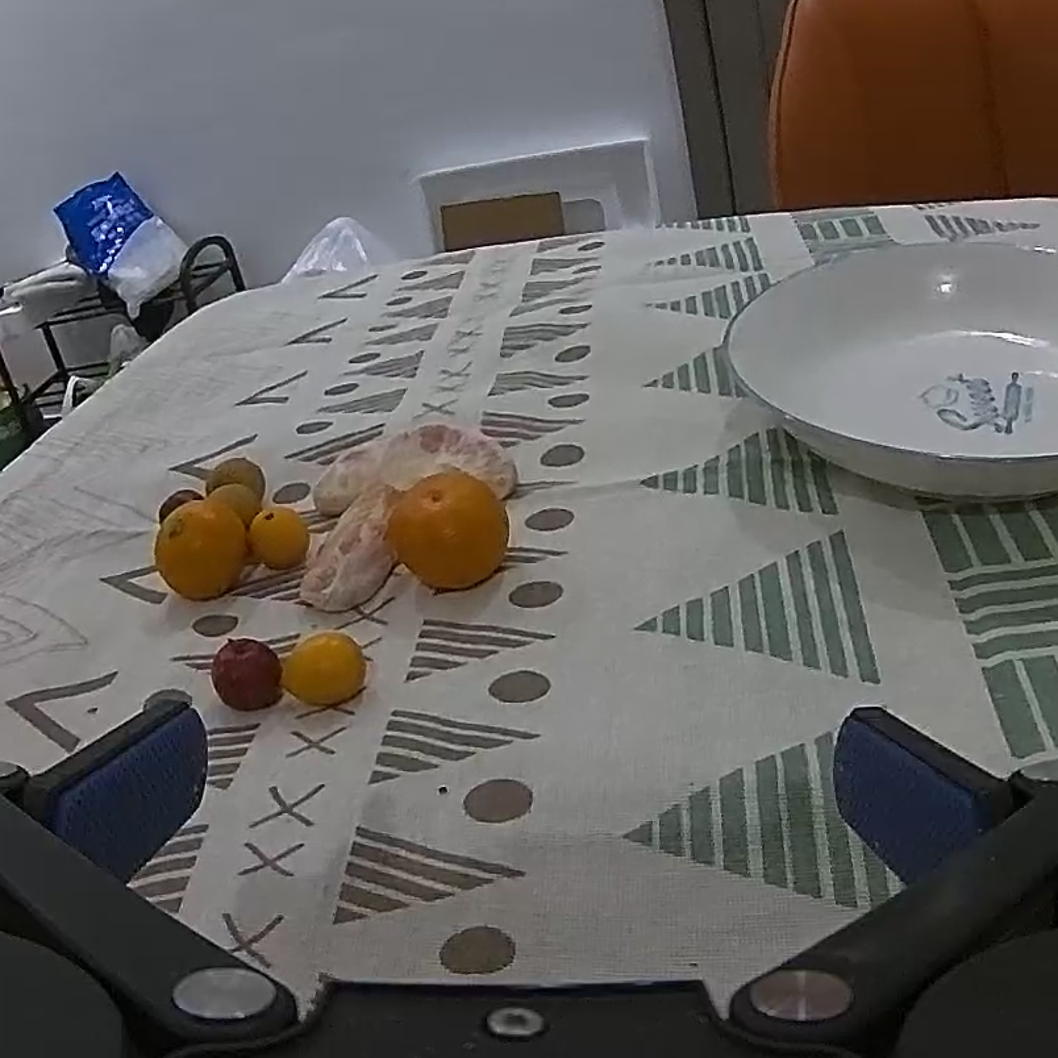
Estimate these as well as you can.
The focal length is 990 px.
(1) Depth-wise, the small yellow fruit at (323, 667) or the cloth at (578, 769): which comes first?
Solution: The cloth
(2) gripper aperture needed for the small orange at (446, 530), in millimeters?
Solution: ~41 mm
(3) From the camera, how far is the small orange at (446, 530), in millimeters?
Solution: ~339 mm
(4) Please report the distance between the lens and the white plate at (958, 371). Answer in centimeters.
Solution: ~40.4 cm
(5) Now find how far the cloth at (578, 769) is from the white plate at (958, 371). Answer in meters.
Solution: ~0.260 m
